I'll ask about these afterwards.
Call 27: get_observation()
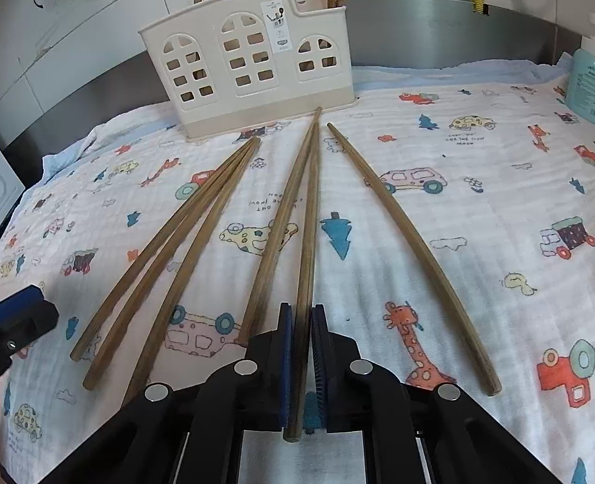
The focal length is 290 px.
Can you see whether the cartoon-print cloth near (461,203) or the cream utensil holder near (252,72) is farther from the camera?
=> The cream utensil holder
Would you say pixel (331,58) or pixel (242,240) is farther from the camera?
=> Pixel (331,58)
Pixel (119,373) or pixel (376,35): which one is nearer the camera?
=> Pixel (119,373)
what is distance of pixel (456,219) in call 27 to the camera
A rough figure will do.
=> Roughly 6 in
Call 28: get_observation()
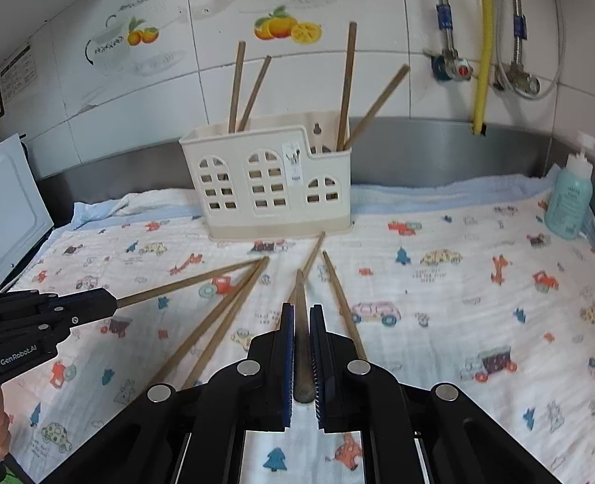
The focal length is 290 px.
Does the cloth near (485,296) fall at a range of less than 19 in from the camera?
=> Yes
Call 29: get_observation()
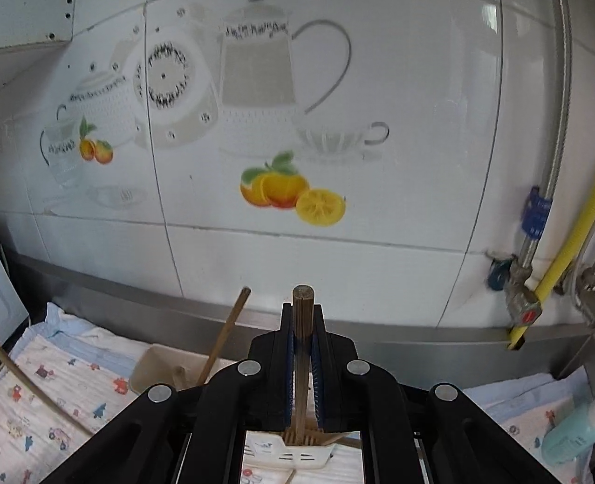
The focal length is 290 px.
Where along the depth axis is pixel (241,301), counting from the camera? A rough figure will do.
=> Roughly 9 in
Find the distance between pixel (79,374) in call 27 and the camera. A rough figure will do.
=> Roughly 5 in
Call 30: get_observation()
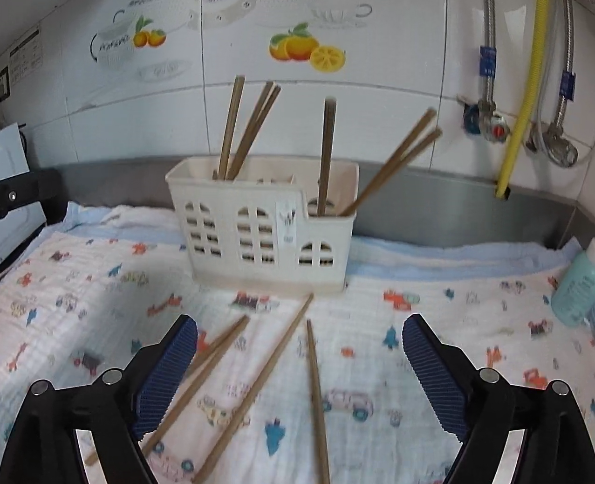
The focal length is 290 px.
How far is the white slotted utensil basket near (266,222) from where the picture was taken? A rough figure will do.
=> Roughly 11 in
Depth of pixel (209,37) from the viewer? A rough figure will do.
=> Roughly 12 in
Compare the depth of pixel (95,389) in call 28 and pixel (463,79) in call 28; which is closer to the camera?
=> Pixel (95,389) in call 28
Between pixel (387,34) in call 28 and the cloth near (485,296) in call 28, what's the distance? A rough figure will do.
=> Roughly 15 in
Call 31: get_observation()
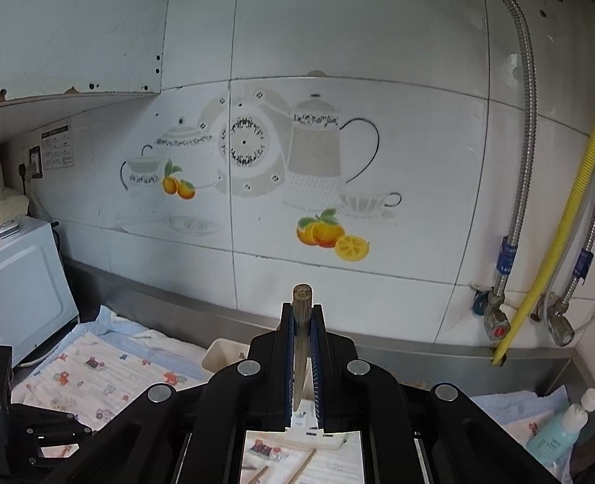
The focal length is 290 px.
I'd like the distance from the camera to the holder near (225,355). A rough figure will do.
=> Roughly 14 in
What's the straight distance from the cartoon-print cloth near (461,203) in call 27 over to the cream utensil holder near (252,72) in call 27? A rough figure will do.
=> Roughly 8 in
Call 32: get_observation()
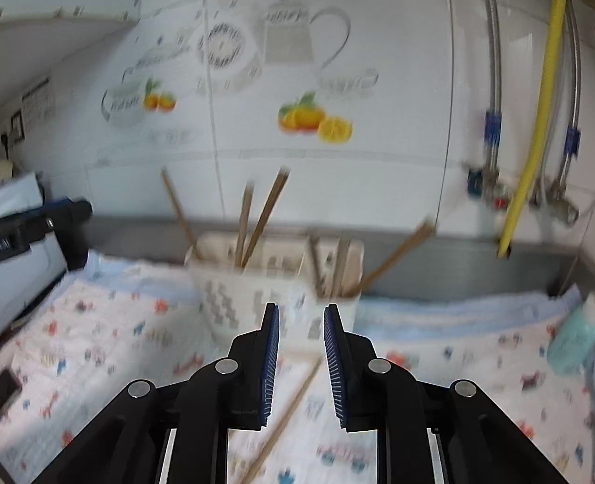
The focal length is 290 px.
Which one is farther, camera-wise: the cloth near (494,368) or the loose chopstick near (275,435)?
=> The cloth
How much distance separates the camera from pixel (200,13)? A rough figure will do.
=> Roughly 12 in
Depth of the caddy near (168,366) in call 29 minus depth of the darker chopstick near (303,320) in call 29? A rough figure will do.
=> Roughly 6 in
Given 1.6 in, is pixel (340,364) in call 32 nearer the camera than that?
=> No
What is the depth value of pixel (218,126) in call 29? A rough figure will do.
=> Roughly 9 in
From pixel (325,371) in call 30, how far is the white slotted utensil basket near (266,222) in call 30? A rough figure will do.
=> Roughly 6 in
